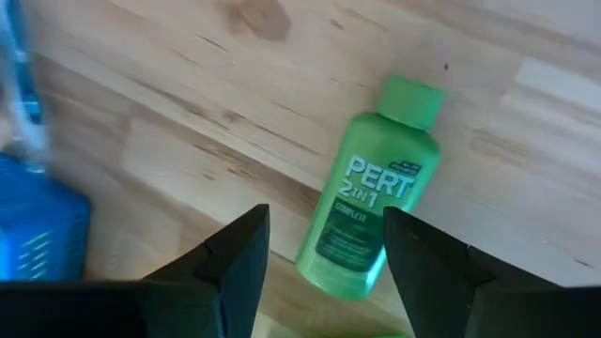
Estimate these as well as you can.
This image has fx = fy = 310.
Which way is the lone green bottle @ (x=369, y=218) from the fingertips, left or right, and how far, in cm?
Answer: Right 1.6 centimetres.
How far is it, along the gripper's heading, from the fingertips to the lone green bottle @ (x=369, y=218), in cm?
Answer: 0.9 centimetres.
